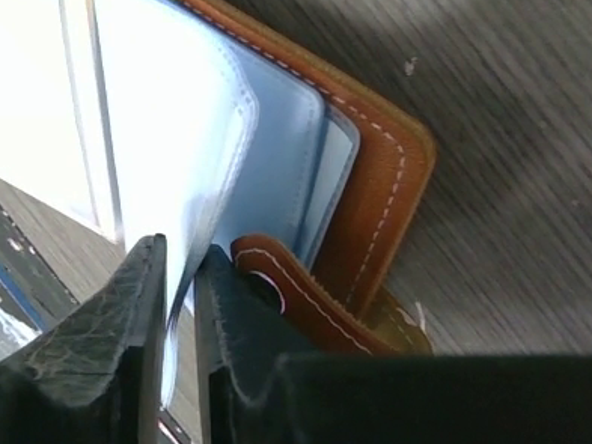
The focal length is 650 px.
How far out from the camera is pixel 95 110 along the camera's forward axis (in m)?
0.151

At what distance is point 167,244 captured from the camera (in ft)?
0.504

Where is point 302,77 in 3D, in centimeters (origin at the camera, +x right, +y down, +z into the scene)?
(0.1, -2.5, 11.2)

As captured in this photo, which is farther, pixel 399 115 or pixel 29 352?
pixel 399 115

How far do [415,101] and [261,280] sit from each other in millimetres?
41

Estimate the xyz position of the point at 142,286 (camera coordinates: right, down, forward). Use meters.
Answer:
(-0.026, 0.011, 0.109)

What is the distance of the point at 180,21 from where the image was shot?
116 mm

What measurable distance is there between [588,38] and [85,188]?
129 mm

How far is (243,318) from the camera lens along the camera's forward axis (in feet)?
0.319

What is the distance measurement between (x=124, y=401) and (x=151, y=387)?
30 mm

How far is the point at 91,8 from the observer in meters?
0.130

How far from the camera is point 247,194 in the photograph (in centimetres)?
12.9

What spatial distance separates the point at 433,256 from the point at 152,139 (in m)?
0.065

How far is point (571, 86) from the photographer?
3.90 inches

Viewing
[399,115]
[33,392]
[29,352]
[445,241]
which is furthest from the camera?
[445,241]

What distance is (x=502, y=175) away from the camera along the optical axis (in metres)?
0.115

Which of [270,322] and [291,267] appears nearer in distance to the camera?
[270,322]

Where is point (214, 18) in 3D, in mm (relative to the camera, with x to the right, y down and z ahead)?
(-15, -38, 118)

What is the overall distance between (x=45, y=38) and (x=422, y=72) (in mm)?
91

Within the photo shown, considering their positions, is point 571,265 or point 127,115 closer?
point 571,265

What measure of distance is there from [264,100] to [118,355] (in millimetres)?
54

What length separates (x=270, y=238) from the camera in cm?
11.9

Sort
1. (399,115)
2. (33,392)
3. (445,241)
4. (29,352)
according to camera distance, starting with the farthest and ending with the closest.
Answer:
(445,241) > (399,115) > (29,352) > (33,392)
